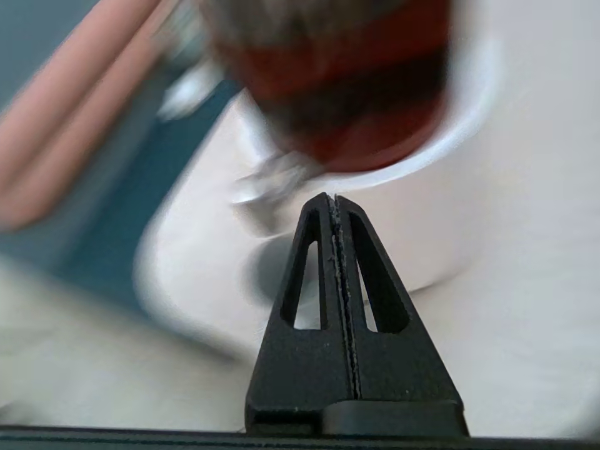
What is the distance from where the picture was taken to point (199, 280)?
587 millimetres

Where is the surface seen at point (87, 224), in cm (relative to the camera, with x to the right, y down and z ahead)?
(-64.7, -0.1, 121.4)

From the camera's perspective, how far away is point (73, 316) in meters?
1.71

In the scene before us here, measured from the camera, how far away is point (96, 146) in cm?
116.9

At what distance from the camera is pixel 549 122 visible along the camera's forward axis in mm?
517

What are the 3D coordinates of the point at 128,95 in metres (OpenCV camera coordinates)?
(-0.515, -0.387, 1.201)

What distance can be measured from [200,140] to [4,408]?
139.6 centimetres

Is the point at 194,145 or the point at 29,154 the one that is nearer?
the point at 29,154

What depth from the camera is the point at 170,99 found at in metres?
1.37

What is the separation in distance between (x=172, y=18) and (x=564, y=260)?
4.021 ft

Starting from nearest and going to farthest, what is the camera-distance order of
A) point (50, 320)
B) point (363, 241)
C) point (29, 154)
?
point (363, 241) → point (29, 154) → point (50, 320)

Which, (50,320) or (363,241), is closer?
(363,241)

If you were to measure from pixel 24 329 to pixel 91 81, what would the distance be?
1272mm

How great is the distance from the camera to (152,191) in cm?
118.4

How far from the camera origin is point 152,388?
4.596ft

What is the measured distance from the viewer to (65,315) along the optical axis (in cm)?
173.0

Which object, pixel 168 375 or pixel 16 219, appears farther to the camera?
pixel 168 375

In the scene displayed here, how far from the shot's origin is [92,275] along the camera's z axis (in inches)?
43.63

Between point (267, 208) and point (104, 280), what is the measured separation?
954 mm

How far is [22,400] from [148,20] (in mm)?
1524

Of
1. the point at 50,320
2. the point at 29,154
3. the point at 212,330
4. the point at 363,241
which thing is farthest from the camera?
the point at 50,320

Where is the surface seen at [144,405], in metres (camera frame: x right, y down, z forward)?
(-0.540, 0.624, 1.380)

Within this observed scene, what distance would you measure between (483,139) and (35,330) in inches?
76.96
